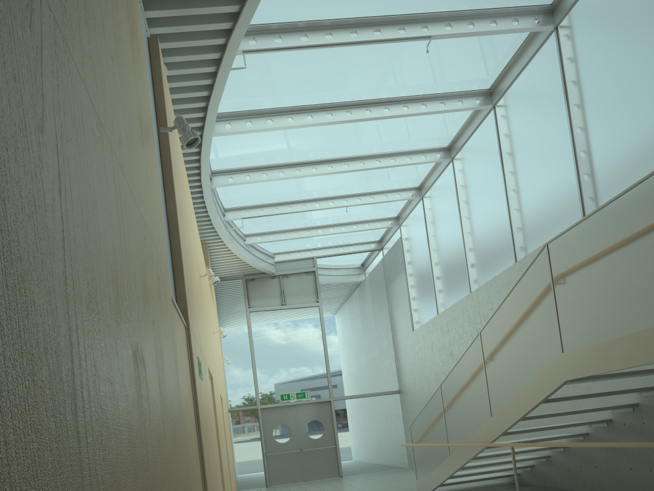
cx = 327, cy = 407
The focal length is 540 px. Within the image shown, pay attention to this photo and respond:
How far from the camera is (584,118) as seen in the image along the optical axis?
6524mm

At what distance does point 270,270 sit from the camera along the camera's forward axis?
567 inches

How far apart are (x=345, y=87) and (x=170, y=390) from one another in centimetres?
707

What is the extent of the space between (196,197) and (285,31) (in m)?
3.59

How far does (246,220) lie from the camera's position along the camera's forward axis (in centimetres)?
1203

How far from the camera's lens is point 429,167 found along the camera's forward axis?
10908 millimetres

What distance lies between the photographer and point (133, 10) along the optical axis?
2428 millimetres

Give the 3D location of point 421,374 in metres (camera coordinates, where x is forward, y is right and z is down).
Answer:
(13.15, 2.28, -0.82)

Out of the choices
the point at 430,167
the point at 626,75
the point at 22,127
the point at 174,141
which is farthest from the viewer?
the point at 430,167

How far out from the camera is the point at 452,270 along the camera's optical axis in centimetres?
1076

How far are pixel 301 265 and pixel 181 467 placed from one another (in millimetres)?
13253

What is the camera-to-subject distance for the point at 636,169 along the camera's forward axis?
581 cm

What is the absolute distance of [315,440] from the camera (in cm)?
1465

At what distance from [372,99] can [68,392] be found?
339 inches

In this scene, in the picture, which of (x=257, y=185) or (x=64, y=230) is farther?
(x=257, y=185)

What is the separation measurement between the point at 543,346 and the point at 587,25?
414cm

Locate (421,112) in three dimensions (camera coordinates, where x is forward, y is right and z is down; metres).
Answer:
(8.30, 1.45, -4.52)

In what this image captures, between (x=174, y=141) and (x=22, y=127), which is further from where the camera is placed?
(x=174, y=141)

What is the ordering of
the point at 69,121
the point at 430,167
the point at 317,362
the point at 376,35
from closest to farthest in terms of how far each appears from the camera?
the point at 69,121 < the point at 376,35 < the point at 430,167 < the point at 317,362

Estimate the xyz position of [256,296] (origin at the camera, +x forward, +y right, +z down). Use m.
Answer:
(14.67, -1.91, -3.02)

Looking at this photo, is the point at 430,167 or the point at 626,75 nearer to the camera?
the point at 626,75

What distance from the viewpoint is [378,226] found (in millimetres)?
13483

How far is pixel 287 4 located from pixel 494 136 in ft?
13.5
